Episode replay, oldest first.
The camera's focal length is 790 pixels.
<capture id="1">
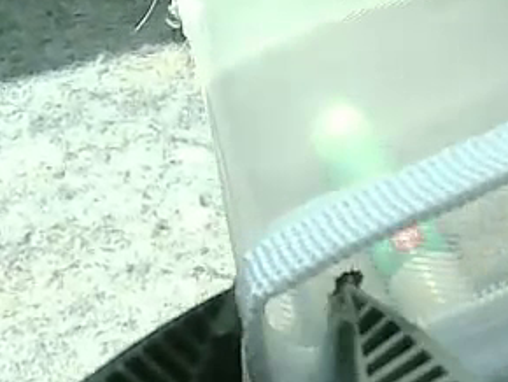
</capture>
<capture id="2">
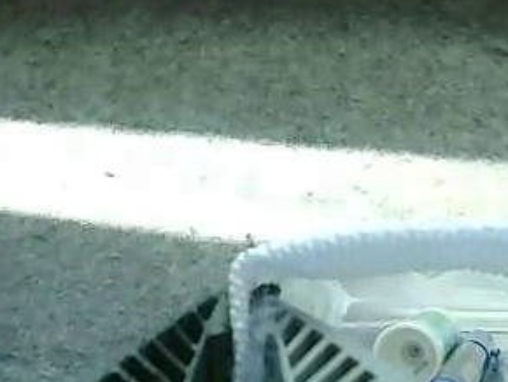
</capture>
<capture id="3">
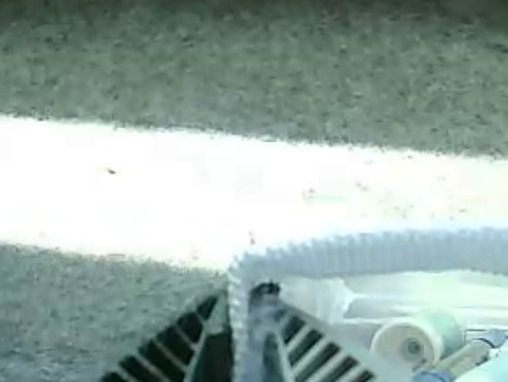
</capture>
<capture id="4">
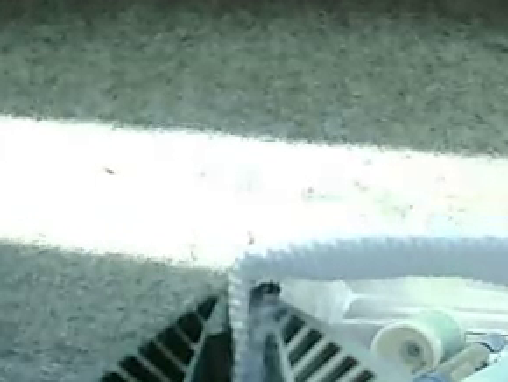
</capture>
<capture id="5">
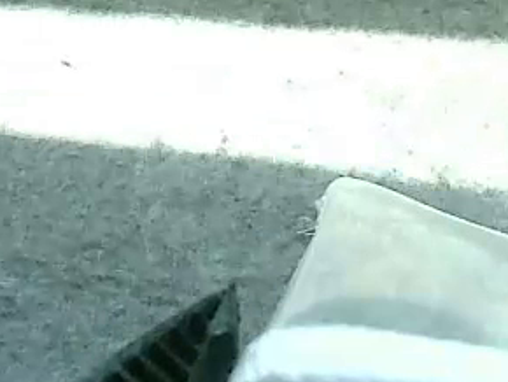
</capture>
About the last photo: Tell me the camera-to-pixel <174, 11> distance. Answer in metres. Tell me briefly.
Its depth is about 0.283 meters.

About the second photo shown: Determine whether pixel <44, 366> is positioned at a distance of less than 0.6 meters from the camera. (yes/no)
yes

